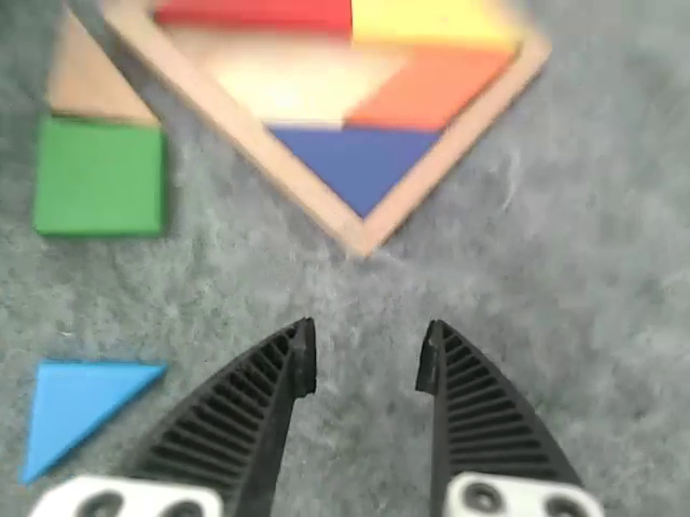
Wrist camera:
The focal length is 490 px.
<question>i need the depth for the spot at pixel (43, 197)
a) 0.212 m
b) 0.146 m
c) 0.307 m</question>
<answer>b</answer>
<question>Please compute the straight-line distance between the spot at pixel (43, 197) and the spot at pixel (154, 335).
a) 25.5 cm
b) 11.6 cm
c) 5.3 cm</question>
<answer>c</answer>
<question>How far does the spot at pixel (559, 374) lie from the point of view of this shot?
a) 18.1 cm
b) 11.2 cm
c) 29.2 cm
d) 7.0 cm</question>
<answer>a</answer>
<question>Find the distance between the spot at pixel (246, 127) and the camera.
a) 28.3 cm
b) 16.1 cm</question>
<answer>b</answer>
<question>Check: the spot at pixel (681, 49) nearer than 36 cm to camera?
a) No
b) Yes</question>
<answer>b</answer>
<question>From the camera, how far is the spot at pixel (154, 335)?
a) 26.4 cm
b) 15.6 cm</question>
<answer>b</answer>
